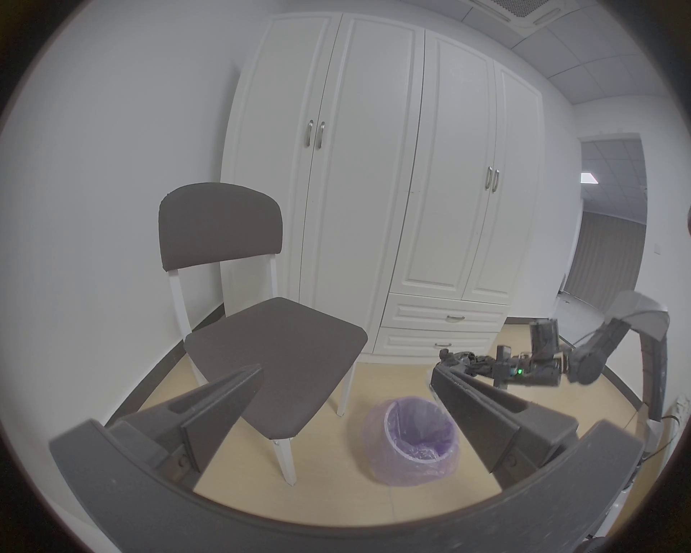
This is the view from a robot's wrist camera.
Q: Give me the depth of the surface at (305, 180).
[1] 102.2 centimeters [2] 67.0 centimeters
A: [2] 67.0 centimeters
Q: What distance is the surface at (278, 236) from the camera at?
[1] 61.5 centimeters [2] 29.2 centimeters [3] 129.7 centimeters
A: [1] 61.5 centimeters
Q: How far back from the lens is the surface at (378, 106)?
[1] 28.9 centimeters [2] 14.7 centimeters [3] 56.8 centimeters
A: [3] 56.8 centimeters
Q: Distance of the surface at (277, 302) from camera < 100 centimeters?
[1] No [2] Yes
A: [2] Yes
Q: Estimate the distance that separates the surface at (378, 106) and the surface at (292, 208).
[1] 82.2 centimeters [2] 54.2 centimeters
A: [2] 54.2 centimeters
